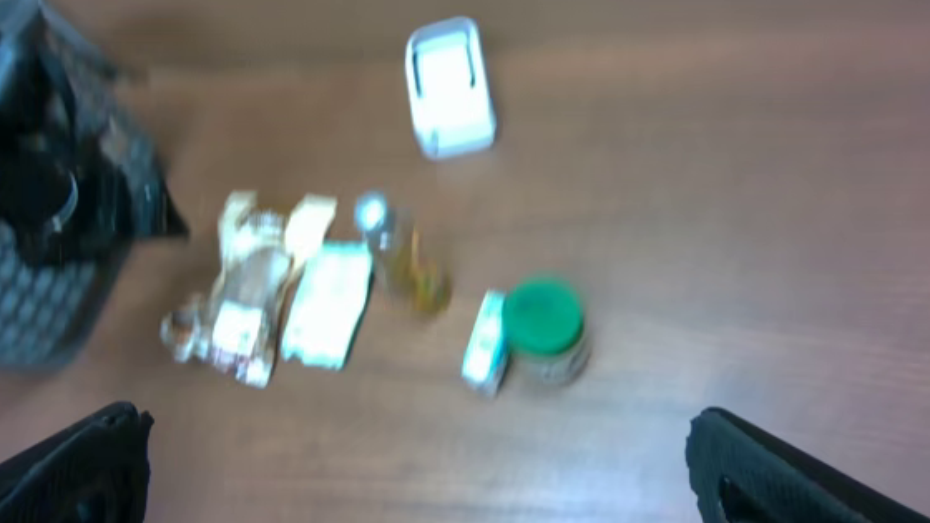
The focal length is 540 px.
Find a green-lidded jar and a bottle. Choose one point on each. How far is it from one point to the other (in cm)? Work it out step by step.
Green-lidded jar: pixel (542, 304), depth ≈ 43.9 cm
Bottle: pixel (412, 278), depth ≈ 49.4 cm
Difference across the image ≈ 10.9 cm
Depth difference = 49.4 - 43.9 = 5.5 cm
Distance = √(difference across the image² + depth difference²) = √(10.9² + 5.5²) = 12.2 cm
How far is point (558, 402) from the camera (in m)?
0.476
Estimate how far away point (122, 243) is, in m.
0.474
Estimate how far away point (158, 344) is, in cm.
65.5
